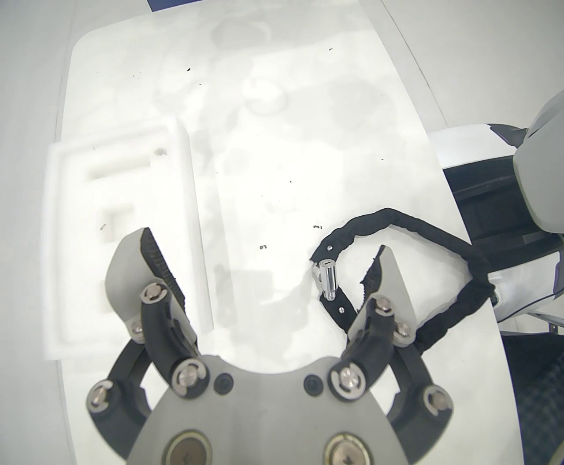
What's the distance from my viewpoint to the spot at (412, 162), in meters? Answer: 0.312
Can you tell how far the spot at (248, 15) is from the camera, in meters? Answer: 0.386
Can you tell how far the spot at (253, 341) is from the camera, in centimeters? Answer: 26.5
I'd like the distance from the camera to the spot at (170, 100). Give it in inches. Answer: 13.7
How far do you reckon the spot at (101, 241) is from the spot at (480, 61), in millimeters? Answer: 2058
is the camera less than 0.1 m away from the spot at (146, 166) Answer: No
